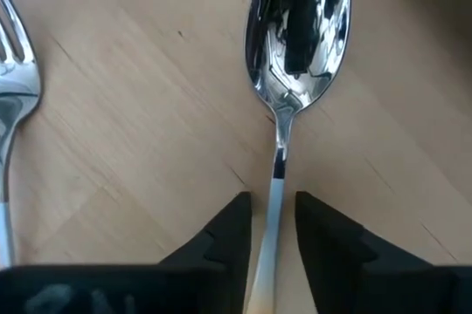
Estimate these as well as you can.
Determine the left-right offset of the fork seen at column 7, row 74 from the fingertips. In m, please.
Answer: left 0.095
Where is the spoon seen at column 296, row 37 vertically relative to where my hand is pointing, in the wrist camera image in m?
Answer: up 0.059
As the gripper's camera sees it, which way, up or down, to aim at the fork seen at column 7, row 74?
Answer: up
Give the along-axis distance from the fingertip plane to the fork seen at column 7, row 74. In m, please. Leave out the unit.
Answer: 0.005
